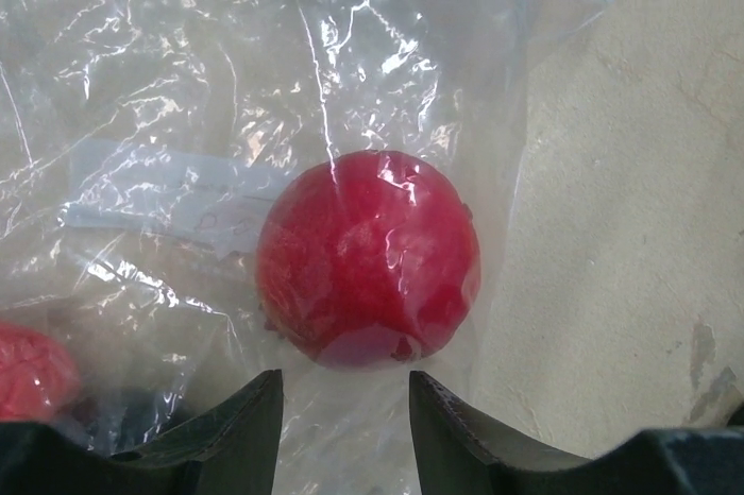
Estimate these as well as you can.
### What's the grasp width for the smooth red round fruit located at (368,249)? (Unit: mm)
About 69 mm

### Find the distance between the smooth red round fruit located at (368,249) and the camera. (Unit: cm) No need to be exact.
About 13 cm

